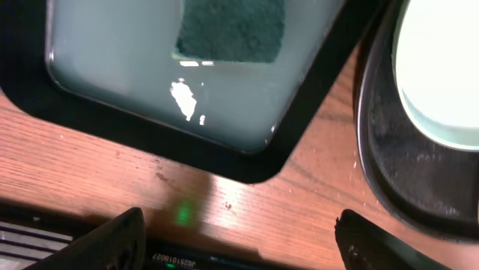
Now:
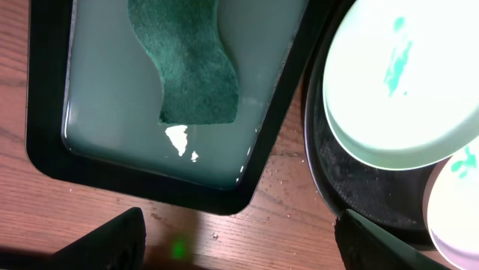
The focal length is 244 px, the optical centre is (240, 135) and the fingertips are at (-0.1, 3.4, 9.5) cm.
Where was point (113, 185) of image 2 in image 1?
[111, 134]
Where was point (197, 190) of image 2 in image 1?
[213, 150]
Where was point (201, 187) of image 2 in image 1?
[219, 148]
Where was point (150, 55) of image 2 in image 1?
out of view
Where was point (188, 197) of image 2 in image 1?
[203, 158]
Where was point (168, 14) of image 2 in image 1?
out of view
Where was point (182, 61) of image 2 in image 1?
out of view
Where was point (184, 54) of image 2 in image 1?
out of view
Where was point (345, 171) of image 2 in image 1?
[394, 144]
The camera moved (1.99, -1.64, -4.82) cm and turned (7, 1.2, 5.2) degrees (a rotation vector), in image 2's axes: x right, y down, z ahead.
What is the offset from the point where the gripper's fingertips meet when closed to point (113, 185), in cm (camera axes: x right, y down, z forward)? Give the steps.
Match in image 1: (111, 134)
Lens distortion: small
Without the rotation = (111, 134) rotated by (-7, -1.2, -5.2) degrees = (105, 176)
Shift in y = 176 - 185 = -9 px, too small to triangulate
Estimated depth ≈ 21.3 cm
Right of the camera = (x - centre x) × depth / focal length = (113 - 240) × 21.3 / 244 = -11.1 cm
Down from the camera = (y - centre y) × depth / focal length = (185 - 135) × 21.3 / 244 = 4.4 cm
From the fingertips = (right, down, depth) - fingertips = (-11.1, 4.4, 21.3) - (-0.1, 3.4, 9.5) = (-11.0, 1.0, 11.8) cm
If I closed now, would that point be between the fingertips? no
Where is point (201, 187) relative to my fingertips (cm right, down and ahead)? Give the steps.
Match in image 1: (219, 148)
Lens distortion: small
Without the rotation = (219, 148) rotated by (-7, -1.2, -5.2) degrees = (216, 180)
Shift in x = 216 - 201 = 15 px
Pixels from centre = 216 - 240 = -24 px
Depth = (focal length × move right - pixels from centre × move ahead) / shift = (244 × 1.99 - (-24) × (-4.82)) / 15 = (485.56 - 115.68) / 15 = 369.88 / 15 = 24.7 cm
Right of the camera = (x - centre x) × depth / focal length = (201 - 240) × 24.7 / 244 = -3.9 cm
Down from the camera = (y - centre y) × depth / focal length = (187 - 135) × 24.7 / 244 = 5.3 cm
From the fingertips = (right, down, depth) - fingertips = (-3.9, 5.3, 24.7) - (-0.1, 3.4, 9.5) = (-3.8, 1.9, 15.2) cm
If I closed now, would that point be between the fingertips? no
